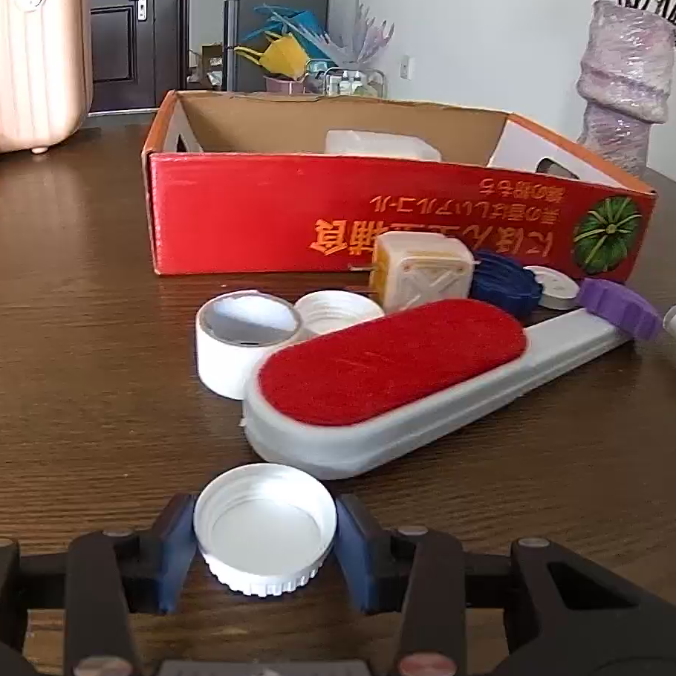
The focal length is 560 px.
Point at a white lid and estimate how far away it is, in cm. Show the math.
Location: (264, 521)
Edge pixels: (264, 463), (264, 596)
Apparent size = 596 − 463 = 133 px
Physical size ≈ 3.8 cm
Depth = focal length × physical size / apparent size = 560 × 3.8 / 133 = 16.0 cm
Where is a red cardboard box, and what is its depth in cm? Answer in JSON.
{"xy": [243, 186], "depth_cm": 27.0}
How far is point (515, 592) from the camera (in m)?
0.09
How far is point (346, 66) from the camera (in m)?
2.08
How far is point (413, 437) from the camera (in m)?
0.18
